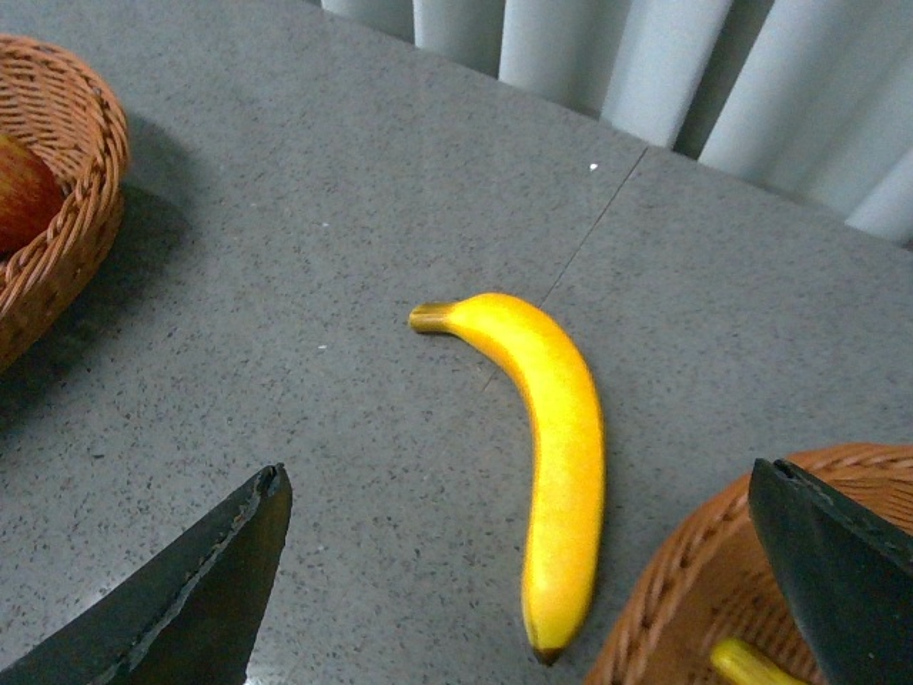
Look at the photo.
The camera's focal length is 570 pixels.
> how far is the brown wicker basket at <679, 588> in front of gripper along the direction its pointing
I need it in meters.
0.065 meters
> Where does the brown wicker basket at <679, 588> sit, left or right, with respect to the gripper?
right
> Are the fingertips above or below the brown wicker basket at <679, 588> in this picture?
above
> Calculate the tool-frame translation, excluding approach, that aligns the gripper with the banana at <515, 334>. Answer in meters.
right by 0.023 meters, then down by 0.077 meters
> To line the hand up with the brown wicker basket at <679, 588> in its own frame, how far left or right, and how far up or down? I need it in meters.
right by 0.076 meters, then down by 0.116 meters
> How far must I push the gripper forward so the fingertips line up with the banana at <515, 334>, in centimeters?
19.3 centimeters
